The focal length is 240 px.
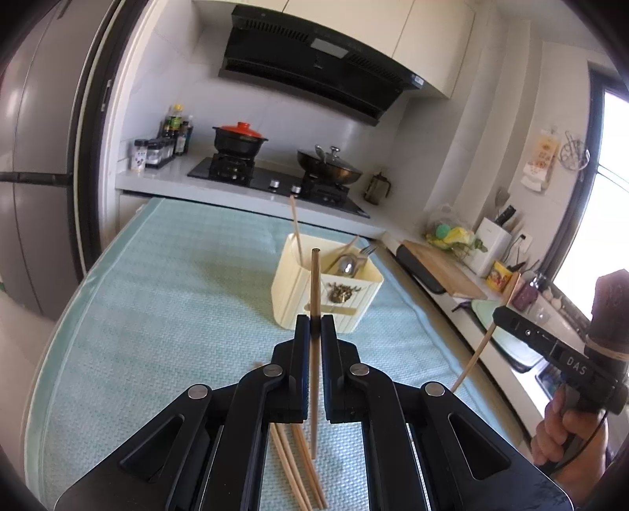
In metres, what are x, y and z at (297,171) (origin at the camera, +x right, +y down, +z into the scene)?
(-0.087, -0.499, 1.299)

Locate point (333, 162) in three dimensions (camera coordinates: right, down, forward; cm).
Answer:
(8.6, -40.6, 95.0)

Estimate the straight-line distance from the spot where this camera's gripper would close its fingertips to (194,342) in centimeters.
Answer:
26.5

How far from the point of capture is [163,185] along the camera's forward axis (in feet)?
2.10

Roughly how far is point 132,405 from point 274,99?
1.33 m

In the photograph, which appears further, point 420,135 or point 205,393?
point 420,135

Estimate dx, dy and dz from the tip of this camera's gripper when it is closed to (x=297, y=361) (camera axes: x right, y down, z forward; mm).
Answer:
(-5, 3, -45)

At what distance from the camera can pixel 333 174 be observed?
96.7 cm

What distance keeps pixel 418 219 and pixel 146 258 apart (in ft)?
3.55

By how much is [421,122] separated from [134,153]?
1.34 metres

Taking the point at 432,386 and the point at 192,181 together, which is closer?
the point at 432,386

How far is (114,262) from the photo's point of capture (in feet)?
1.18

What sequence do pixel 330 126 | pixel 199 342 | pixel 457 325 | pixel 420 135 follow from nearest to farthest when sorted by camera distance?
1. pixel 199 342
2. pixel 457 325
3. pixel 420 135
4. pixel 330 126

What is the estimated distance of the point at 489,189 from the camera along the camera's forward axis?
34.20 inches

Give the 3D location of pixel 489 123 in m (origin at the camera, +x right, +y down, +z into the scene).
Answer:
(0.885, -0.686, 0.828)

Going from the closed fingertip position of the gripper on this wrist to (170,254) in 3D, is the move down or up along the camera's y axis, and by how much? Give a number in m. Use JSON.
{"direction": "up", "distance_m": 0.047}

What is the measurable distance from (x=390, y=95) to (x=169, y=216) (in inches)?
45.21

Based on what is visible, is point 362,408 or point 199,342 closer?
point 362,408

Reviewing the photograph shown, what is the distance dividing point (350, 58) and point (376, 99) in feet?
0.93

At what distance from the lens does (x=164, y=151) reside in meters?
0.76

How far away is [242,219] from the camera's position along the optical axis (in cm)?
70.5

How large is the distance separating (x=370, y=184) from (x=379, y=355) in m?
1.16

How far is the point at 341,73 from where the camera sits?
0.90m

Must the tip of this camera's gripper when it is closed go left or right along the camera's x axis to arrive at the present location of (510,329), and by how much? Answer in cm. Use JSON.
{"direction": "right", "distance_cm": 16.9}

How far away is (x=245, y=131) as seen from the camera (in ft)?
2.80

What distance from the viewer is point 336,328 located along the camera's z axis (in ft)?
1.40

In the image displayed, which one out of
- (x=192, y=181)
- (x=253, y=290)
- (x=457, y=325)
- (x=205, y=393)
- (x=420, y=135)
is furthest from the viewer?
(x=420, y=135)
